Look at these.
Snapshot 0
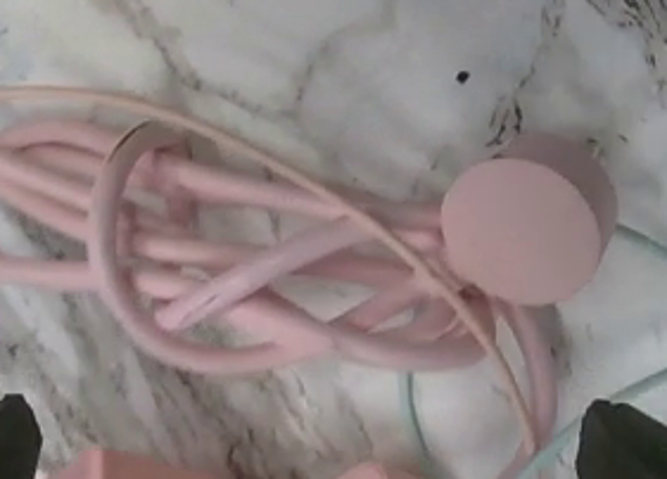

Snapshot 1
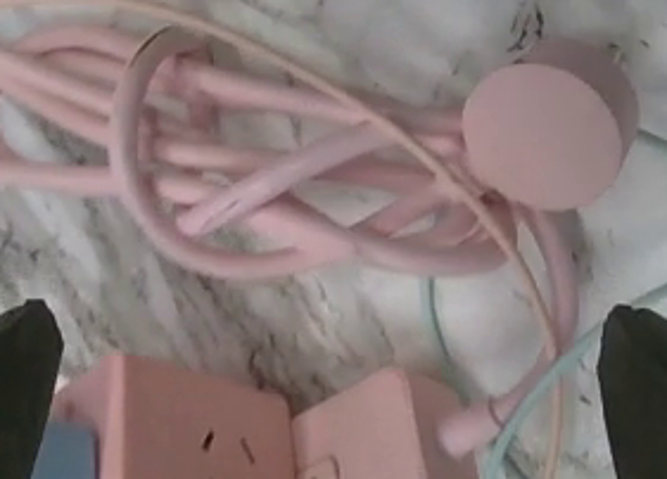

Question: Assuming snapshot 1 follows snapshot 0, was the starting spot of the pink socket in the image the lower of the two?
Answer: yes

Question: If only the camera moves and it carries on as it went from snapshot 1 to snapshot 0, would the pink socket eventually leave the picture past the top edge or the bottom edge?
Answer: the bottom edge

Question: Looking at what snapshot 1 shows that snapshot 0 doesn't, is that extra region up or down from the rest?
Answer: down

